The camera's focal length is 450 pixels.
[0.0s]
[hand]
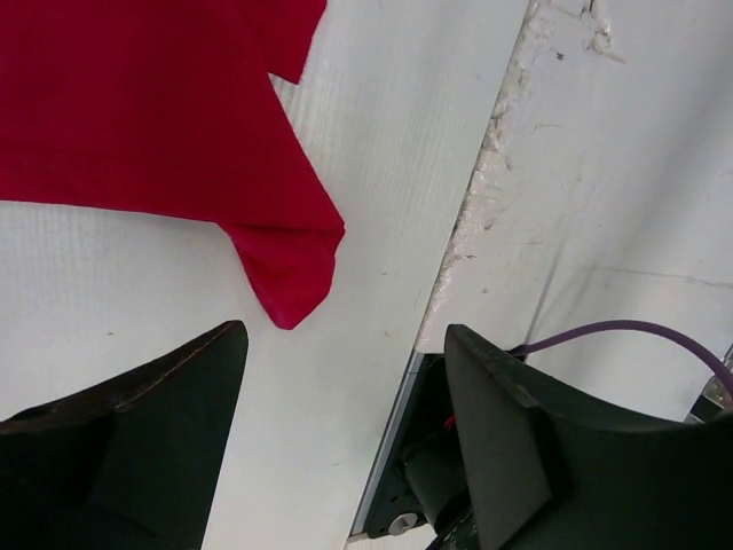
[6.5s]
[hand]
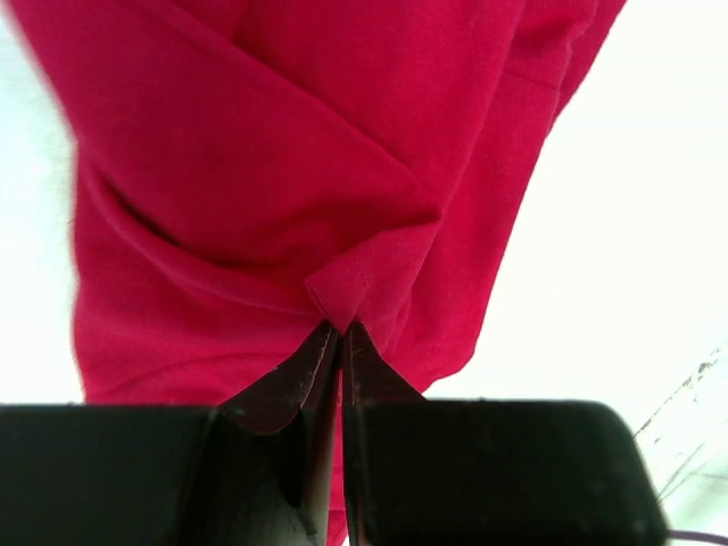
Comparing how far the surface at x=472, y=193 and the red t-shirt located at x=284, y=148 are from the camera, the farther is the surface at x=472, y=193.
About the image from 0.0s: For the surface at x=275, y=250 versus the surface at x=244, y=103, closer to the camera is the surface at x=244, y=103.
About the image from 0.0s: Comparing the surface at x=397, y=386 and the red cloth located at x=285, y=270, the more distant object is the surface at x=397, y=386.
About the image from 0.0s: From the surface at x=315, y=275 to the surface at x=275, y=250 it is 2.9 centimetres.
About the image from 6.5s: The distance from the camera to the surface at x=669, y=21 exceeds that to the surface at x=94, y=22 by 5.8 centimetres.
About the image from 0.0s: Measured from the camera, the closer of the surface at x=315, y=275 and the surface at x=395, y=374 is the surface at x=315, y=275.
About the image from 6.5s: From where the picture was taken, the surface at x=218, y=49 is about 12.5 centimetres away.
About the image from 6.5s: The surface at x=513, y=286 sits 21.7 centimetres from the camera.
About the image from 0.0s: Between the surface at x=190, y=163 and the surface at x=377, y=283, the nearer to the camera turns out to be the surface at x=190, y=163.
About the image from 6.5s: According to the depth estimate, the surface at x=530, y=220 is 20.0 centimetres from the camera.
